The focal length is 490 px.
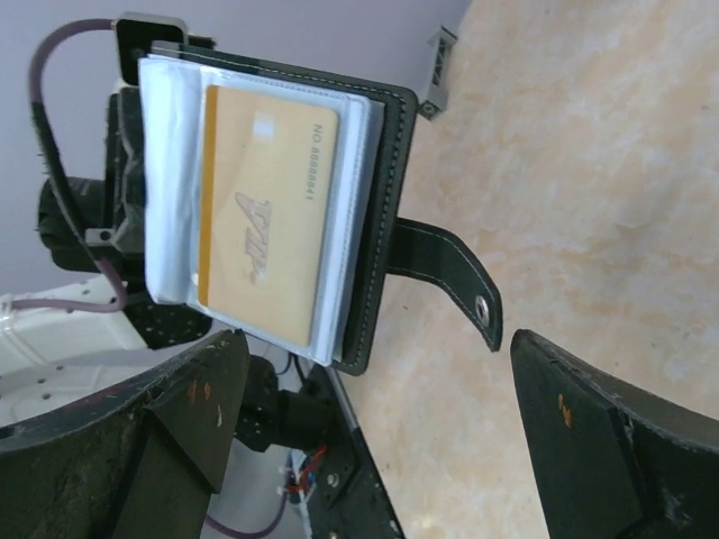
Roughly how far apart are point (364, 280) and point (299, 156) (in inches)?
1.86

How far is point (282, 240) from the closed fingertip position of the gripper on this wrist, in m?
0.052

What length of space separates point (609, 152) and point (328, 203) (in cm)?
29.4

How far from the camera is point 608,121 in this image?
37.5cm

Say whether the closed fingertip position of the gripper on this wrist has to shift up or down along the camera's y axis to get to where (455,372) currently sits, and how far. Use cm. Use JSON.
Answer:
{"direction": "down", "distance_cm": 7.0}

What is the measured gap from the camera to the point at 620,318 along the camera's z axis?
305mm

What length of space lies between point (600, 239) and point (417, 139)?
0.377m

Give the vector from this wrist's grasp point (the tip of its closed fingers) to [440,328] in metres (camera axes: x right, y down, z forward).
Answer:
(0.074, 0.036, 0.320)

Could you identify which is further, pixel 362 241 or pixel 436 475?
pixel 436 475

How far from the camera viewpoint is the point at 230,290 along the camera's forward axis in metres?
0.192

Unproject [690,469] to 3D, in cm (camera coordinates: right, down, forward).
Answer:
(4.3, 2.6, 5.9)

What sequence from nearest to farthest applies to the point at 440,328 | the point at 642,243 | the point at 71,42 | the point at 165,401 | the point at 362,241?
1. the point at 165,401
2. the point at 362,241
3. the point at 642,243
4. the point at 440,328
5. the point at 71,42

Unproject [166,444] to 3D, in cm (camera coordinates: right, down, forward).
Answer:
(-3.8, 3.4, 9.7)

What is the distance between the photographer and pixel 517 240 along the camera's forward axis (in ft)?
1.375

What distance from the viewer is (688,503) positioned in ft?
0.196

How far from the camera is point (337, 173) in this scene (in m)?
0.159

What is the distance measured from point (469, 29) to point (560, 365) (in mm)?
665

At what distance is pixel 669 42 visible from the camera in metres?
0.351

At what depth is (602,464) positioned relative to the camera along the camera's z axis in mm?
84

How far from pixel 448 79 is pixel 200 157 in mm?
551

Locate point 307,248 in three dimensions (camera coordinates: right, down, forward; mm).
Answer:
(-18, -7, 171)

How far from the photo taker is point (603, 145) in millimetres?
371

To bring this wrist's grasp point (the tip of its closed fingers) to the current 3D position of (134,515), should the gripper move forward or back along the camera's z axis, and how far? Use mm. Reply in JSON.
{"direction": "back", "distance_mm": 64}

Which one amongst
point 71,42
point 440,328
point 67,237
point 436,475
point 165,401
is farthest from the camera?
point 71,42

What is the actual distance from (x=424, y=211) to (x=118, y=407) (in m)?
0.516

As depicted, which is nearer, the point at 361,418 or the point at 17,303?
the point at 17,303

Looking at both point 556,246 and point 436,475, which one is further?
point 436,475
